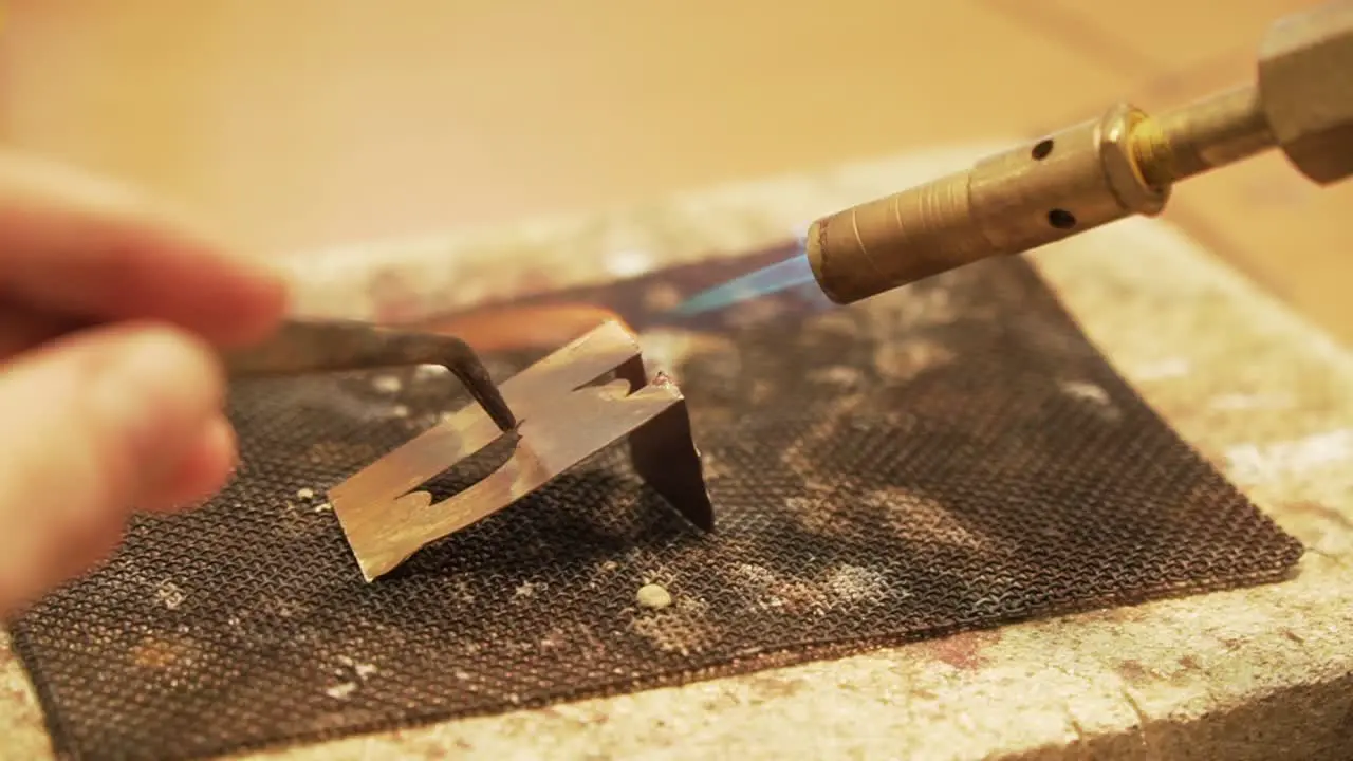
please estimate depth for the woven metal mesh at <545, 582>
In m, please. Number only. 0.235
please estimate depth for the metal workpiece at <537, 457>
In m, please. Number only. 0.241
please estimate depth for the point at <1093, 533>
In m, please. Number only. 0.251
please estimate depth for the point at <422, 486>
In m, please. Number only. 0.248
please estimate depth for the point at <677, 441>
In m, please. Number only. 0.244
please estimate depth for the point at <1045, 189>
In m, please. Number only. 0.220
